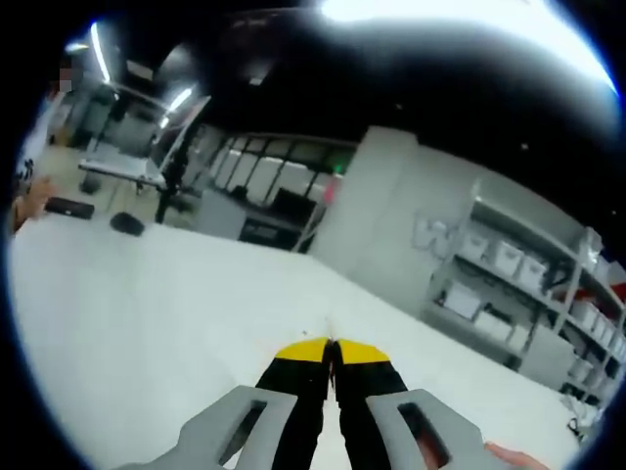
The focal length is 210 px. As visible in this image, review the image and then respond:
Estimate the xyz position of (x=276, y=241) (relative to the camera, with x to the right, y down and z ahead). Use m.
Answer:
(-0.594, -0.031, 2.484)

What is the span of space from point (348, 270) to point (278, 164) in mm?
2650

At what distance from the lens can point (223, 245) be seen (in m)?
0.62

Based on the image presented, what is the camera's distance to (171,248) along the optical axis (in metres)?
0.39

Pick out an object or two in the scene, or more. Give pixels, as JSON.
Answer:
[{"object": "table", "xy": [147, 313]}]

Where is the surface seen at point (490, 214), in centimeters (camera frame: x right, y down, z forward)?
(170.8, -29.9, 163.5)

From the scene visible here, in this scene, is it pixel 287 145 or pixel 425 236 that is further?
pixel 287 145

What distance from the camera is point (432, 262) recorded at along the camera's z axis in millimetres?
2259

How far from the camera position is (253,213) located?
205.7 centimetres

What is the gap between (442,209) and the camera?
2.29m

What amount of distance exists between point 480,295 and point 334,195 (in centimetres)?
232.5

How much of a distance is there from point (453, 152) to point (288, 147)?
3.02m

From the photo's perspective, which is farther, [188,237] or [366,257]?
[366,257]

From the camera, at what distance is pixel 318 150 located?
364.7 centimetres

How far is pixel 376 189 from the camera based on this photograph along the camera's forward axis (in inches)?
101.07

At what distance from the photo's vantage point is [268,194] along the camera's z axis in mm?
3823

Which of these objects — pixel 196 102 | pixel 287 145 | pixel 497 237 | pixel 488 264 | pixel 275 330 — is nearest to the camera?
pixel 275 330

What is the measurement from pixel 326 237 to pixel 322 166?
60.24 inches
